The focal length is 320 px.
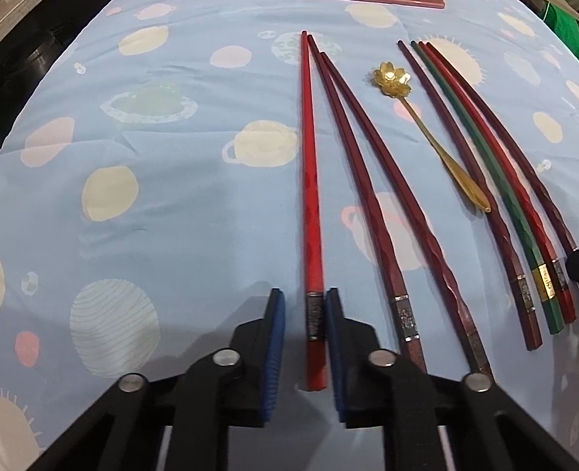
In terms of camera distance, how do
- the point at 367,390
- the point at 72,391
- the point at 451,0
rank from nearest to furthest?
the point at 367,390 < the point at 72,391 < the point at 451,0

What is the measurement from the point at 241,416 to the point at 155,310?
0.074 meters

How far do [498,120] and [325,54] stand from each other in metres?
0.134

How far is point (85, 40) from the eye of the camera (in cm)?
21.5

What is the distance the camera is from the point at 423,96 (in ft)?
0.611

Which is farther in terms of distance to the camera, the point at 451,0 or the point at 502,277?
the point at 451,0

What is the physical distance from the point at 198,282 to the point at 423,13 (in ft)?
1.048

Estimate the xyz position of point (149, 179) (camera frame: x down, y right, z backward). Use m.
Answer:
(-0.028, -0.074, -0.152)

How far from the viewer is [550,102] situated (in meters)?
0.198

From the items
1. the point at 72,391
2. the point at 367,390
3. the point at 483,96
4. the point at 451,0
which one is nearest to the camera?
the point at 367,390

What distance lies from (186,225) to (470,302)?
0.139 meters

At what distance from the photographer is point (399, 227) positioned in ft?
0.477

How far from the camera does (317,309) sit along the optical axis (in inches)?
5.03

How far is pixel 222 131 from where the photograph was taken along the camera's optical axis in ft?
0.546

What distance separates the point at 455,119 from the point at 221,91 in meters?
0.155

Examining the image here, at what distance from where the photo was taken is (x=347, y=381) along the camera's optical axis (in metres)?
0.075

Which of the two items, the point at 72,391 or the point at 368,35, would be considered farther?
the point at 368,35

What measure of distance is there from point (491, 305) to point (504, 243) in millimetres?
35

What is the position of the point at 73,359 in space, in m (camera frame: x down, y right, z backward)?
(0.059, -0.100, -0.113)

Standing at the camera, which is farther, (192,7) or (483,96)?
(192,7)

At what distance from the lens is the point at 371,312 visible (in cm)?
12.9

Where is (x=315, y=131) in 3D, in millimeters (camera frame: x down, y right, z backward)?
(-57, 14, -168)

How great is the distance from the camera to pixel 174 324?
0.407 ft
